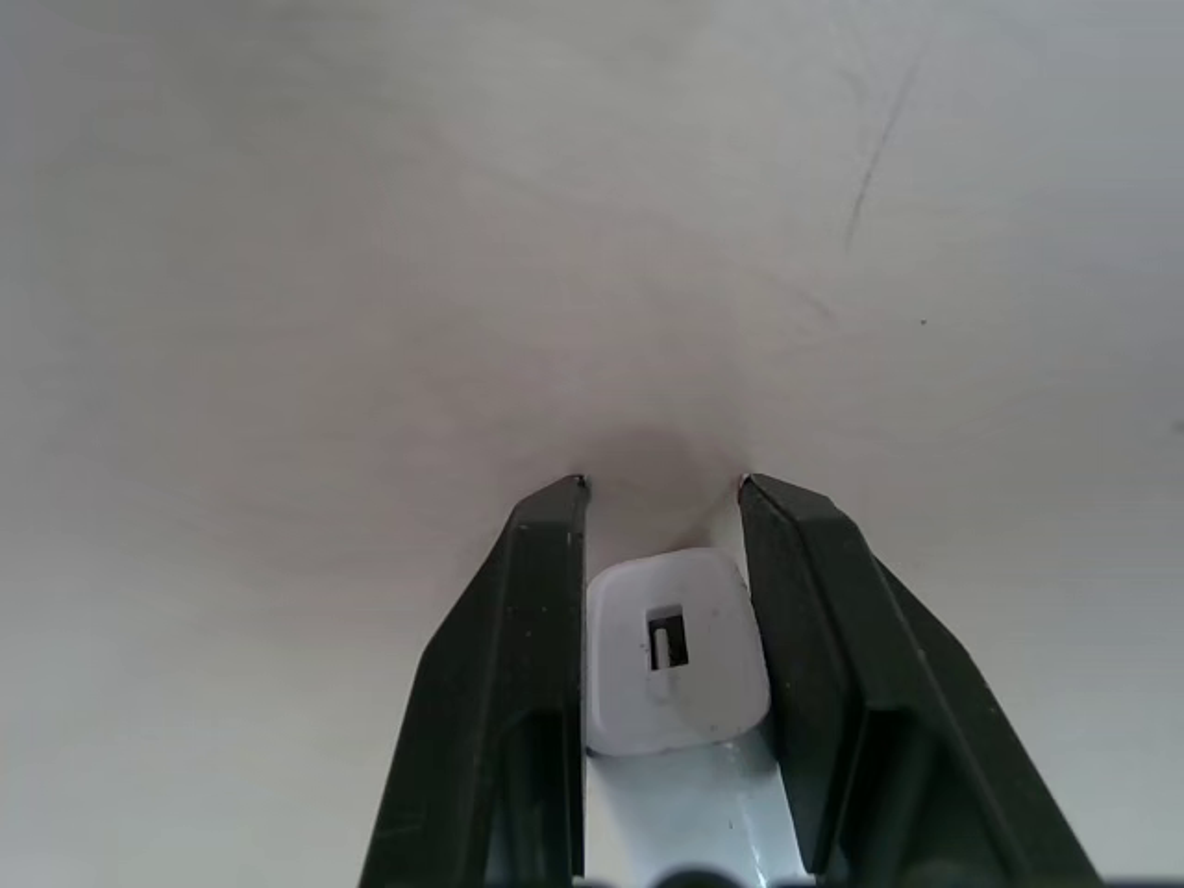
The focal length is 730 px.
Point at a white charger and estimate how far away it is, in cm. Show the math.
Location: (676, 657)
Edge pixels: (651, 557), (683, 745)
Span in pixels = √((683 - 651)² + (745 - 557)²) = 191 px
Real span ≈ 2.3 cm
Depth = focal length · real span / span in pixels = 730 · 2.3 / 191 = 8.8 cm
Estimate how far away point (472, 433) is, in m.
0.10
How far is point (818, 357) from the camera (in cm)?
9.4
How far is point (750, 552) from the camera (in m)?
0.09
